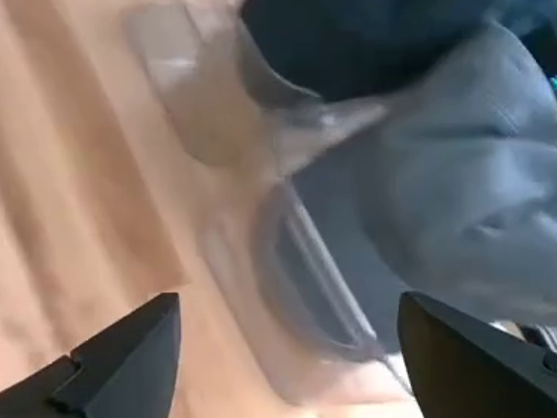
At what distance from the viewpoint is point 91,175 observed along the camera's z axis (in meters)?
0.294

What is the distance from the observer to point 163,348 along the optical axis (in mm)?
87

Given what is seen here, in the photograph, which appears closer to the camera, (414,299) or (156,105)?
(414,299)

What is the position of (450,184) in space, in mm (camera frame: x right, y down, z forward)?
(97, -14, 280)

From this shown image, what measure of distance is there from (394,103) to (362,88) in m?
0.033

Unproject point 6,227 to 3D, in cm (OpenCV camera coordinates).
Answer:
(-14.6, 1.0, 25.0)

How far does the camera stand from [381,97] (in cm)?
33.3

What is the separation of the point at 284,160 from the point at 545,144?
18.8 cm

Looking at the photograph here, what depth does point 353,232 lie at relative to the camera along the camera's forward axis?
0.995 ft

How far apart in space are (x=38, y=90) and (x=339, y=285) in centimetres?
22.5

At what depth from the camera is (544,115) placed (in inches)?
12.14

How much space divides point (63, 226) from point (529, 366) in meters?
0.255

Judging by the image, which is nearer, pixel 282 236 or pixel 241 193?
pixel 282 236

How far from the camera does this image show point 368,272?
299 mm

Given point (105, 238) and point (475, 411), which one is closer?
point (475, 411)

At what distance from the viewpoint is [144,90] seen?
34.9 cm

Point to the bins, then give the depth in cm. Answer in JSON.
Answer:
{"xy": [288, 393], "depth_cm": 30.9}

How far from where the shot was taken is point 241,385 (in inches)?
11.49
